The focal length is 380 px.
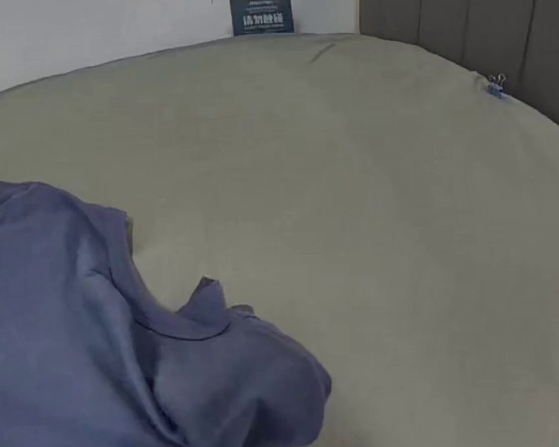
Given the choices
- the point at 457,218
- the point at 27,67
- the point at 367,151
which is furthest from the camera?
the point at 27,67

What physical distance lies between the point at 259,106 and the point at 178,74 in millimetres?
285

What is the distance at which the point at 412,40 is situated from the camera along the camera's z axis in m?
0.770

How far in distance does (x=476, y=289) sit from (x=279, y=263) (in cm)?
14.7

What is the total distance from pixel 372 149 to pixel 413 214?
0.365ft

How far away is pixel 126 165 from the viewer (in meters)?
0.393

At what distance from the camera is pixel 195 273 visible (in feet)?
0.868

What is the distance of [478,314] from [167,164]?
32.3cm

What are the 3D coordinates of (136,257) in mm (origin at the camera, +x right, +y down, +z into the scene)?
(-110, 25, 277)

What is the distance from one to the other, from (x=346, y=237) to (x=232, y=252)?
3.48 inches

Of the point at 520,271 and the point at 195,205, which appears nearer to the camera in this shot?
the point at 520,271

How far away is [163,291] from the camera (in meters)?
0.250

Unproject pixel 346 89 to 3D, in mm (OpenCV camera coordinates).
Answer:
(103, -202, 551)

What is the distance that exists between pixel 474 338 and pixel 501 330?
2.4 cm

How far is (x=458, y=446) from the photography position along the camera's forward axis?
0.553ft

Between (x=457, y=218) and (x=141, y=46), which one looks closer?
(x=457, y=218)

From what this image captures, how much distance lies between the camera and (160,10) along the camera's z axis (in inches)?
36.78

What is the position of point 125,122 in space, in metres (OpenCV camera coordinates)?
(-0.212, -0.150, 0.501)

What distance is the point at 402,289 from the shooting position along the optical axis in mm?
254

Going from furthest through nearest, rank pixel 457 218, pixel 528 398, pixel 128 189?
1. pixel 128 189
2. pixel 457 218
3. pixel 528 398

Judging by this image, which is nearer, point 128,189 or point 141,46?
point 128,189

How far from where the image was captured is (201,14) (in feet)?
3.204

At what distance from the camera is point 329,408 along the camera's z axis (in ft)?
0.617
